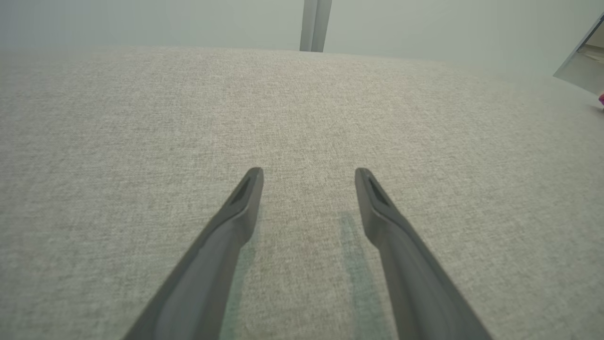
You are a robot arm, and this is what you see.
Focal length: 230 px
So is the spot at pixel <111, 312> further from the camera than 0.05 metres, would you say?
yes
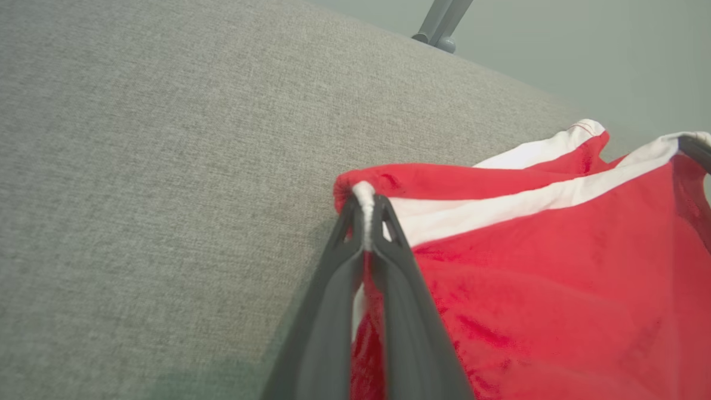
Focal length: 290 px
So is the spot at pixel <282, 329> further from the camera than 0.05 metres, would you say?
yes
